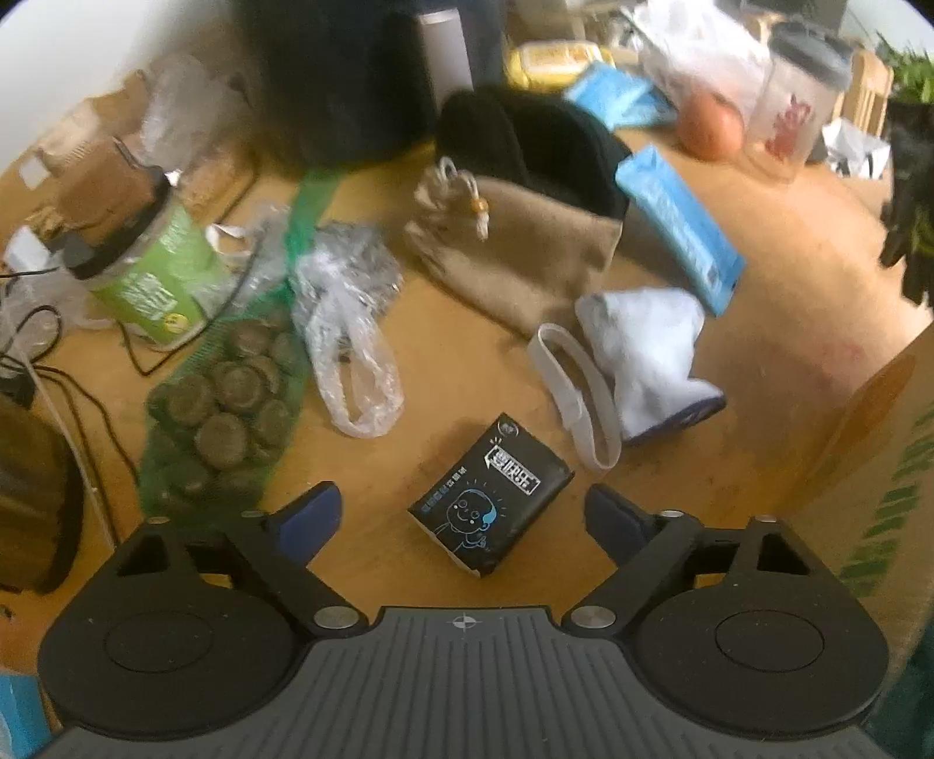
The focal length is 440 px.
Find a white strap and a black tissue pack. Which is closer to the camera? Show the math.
White strap: pixel (575, 417), depth ≈ 23.2 cm
Black tissue pack: pixel (478, 509), depth ≈ 19.6 cm
Depths: 19.6 < 23.2
Closer to the camera: black tissue pack
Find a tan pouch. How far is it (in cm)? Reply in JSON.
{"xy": [520, 254], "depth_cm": 24.5}
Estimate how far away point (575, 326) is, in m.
0.250
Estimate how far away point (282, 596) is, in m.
0.062
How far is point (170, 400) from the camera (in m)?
0.204
